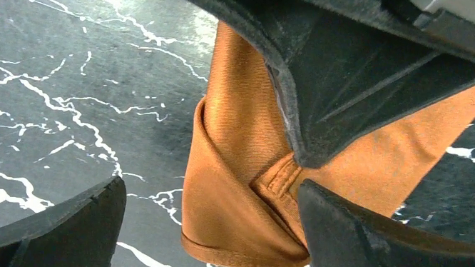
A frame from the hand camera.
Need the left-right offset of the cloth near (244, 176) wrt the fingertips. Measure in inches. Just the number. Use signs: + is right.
+0.7
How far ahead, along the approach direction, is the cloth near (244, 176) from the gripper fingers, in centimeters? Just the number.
0.5
